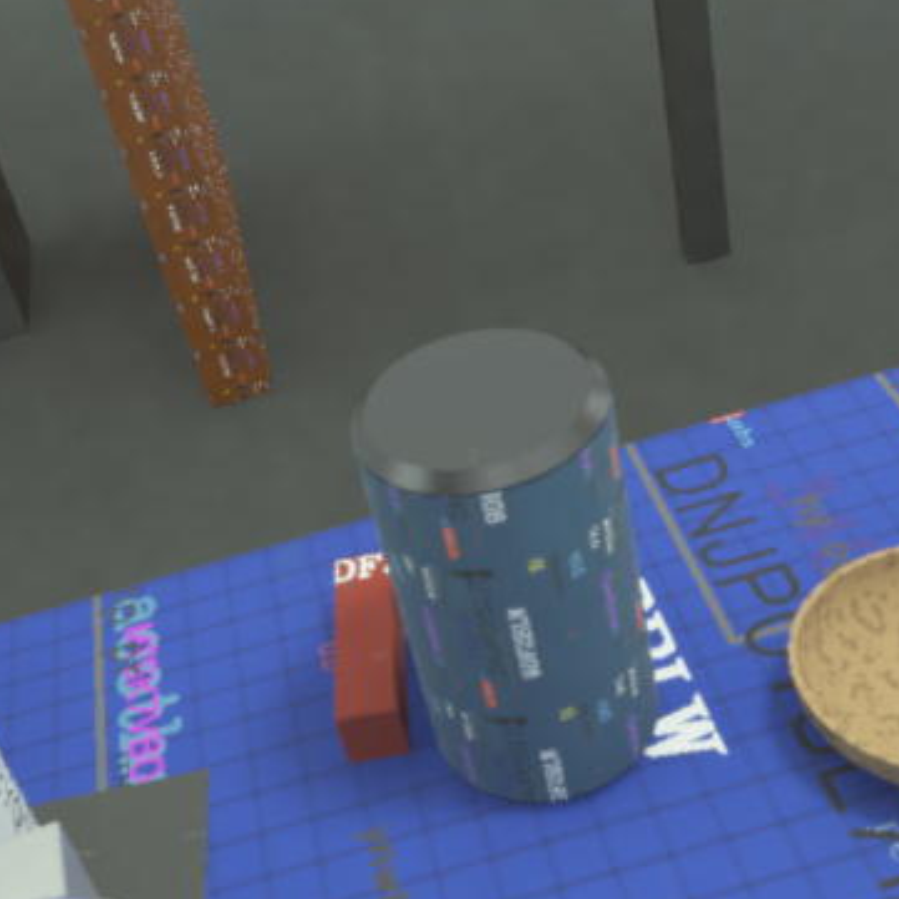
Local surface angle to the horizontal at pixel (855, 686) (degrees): 1
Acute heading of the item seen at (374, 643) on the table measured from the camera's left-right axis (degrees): 87
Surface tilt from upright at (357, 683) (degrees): 90
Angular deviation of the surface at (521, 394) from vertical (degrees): 90
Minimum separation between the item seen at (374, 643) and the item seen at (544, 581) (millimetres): 9
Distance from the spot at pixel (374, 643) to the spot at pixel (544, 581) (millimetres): 103
